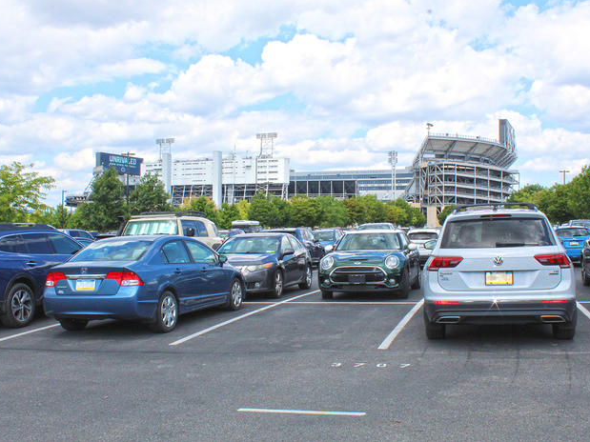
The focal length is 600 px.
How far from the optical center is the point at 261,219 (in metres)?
79.5

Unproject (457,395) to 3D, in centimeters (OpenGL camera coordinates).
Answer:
(143, -155, -529)

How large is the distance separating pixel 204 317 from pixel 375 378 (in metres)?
5.24

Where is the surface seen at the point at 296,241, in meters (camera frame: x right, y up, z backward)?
(0.05, -0.54, -15.67)

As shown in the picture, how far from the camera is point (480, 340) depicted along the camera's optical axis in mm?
7926

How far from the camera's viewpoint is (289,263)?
14281 millimetres

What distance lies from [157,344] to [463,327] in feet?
14.8

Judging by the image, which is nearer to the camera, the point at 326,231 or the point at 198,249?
the point at 198,249

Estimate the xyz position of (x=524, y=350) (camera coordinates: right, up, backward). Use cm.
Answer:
(278, -156, -724)

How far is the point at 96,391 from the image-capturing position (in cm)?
572

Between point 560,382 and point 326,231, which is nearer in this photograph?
point 560,382

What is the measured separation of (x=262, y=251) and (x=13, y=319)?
6006mm

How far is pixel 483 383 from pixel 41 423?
156 inches

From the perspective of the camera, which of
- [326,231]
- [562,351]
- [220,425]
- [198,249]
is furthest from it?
[326,231]

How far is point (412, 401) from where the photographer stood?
5.14m

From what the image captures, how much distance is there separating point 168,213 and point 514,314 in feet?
40.1

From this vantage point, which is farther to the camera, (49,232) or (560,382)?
(49,232)

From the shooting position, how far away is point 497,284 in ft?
23.6

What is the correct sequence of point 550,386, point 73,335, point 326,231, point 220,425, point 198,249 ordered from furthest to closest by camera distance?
point 326,231 > point 198,249 > point 73,335 > point 550,386 > point 220,425

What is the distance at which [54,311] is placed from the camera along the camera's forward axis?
28.3 ft

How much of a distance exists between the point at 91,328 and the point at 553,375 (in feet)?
22.8

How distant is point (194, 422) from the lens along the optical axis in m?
4.70

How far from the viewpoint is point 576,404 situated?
16.3ft
